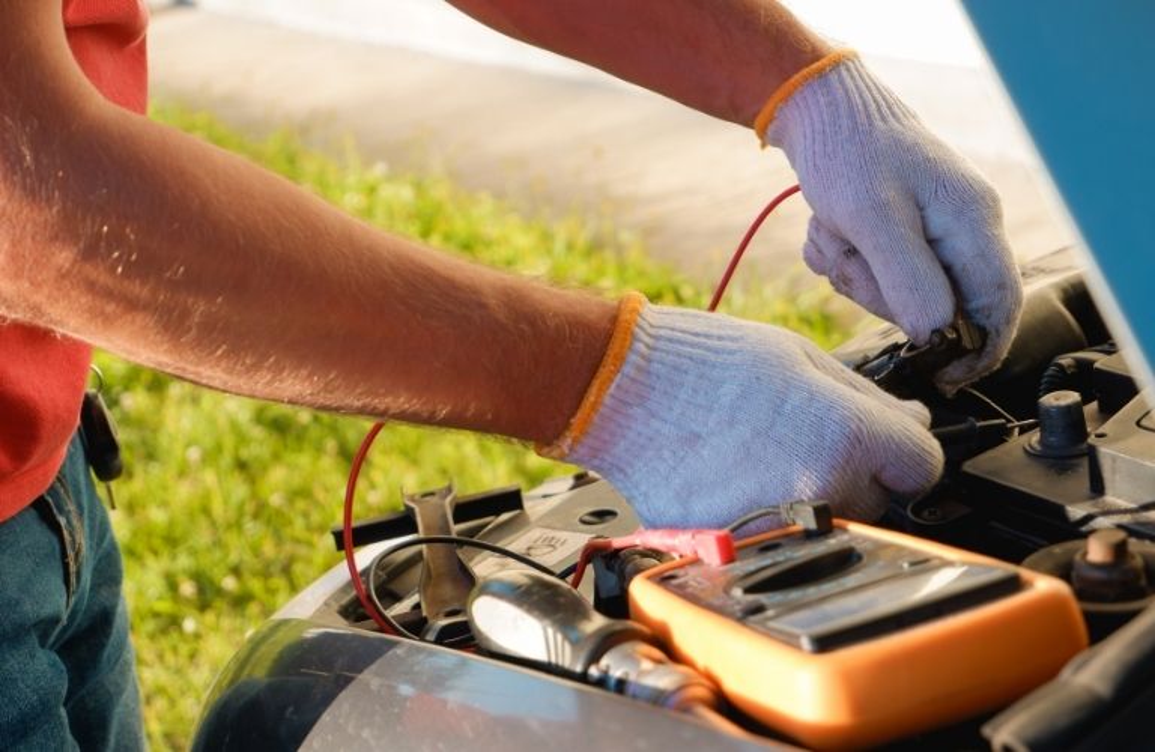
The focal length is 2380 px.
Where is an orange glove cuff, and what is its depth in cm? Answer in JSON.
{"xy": [599, 378], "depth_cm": 114.8}
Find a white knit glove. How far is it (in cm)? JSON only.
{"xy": [740, 421], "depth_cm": 115.5}
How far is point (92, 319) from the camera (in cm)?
106.3
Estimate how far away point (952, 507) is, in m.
1.156
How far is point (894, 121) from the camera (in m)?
1.346
